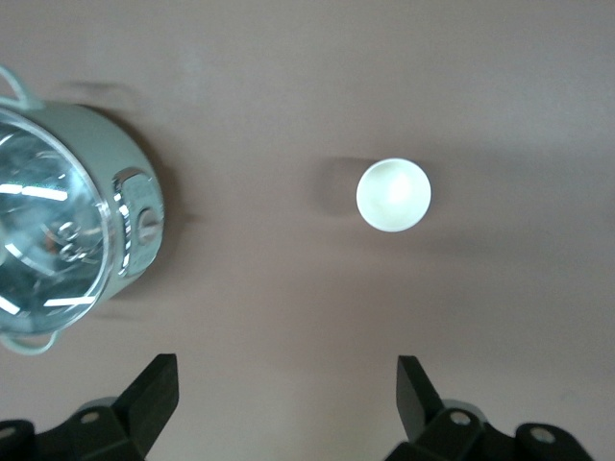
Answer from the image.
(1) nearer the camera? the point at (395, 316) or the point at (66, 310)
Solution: point at (66, 310)
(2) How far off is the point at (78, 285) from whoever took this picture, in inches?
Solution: 17.5
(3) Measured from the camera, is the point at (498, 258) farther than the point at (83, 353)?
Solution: Nope.
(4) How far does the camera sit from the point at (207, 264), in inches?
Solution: 20.2
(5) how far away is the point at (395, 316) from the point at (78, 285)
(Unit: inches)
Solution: 16.1
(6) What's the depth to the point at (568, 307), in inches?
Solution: 19.8
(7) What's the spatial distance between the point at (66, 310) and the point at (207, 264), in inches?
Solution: 6.7
